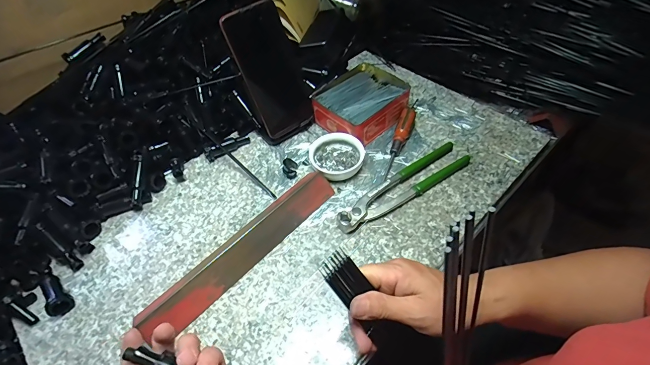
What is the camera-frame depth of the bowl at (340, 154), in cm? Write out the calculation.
Edges: (308, 155), (365, 155)
Physical size across the view ≈ 7.7 cm
Apparent size = 365 − 308 = 57 px
Focal length ≈ 350 px
Depth = focal length × physical size ÷ apparent size = 350 × 7.7 ÷ 57 = 47.3 cm
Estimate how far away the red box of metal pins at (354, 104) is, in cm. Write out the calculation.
Edges: (322, 86), (394, 125)
Physical size across the view ≈ 12.3 cm
Apparent size = √((394 − 322)² + (125 − 86)²) = 82 px
Depth = focal length × physical size ÷ apparent size = 350 × 12.3 ÷ 82 = 52.5 cm
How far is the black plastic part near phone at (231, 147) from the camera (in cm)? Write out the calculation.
Edges: (205, 157), (247, 136)
Physical size across the view ≈ 6.9 cm
Apparent size = √((247 − 205)² + (157 − 136)²) = 47 px
Depth = focal length × physical size ÷ apparent size = 350 × 6.9 ÷ 47 = 51.4 cm
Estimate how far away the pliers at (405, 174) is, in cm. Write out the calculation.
Edges: (341, 231), (466, 156)
Physical size across the view ≈ 18.7 cm
Apparent size = √((466 − 341)² + (231 − 156)²) = 146 px
Depth = focal length × physical size ÷ apparent size = 350 × 18.7 ÷ 146 = 44.8 cm
